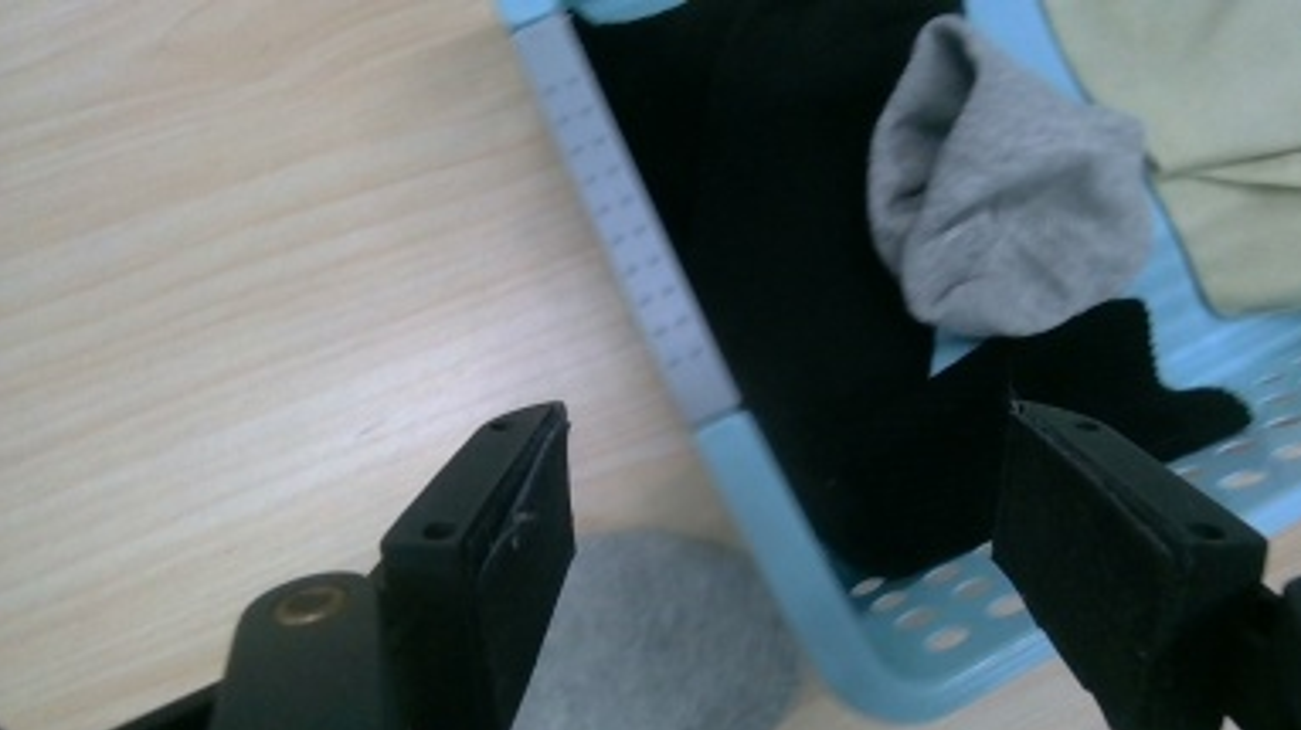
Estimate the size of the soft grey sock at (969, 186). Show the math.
Physical size ≈ 8.3 cm
Edge pixels: (878, 133), (1130, 281)
Apparent size = √((1130 − 878)² + (281 − 133)²) = 292 px
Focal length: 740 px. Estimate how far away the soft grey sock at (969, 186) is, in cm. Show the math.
Distance from the camera = focal length × physical size / apparent size = 740 × 8.3 / 292 = 21.0 cm
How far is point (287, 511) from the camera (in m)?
0.20
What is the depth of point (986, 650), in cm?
13.6
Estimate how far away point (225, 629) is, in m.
0.19
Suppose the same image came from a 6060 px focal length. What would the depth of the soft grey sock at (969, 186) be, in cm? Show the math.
Distance from the camera = focal length × physical size / apparent size = 6060 × 8.3 / 292 = 172.3 cm
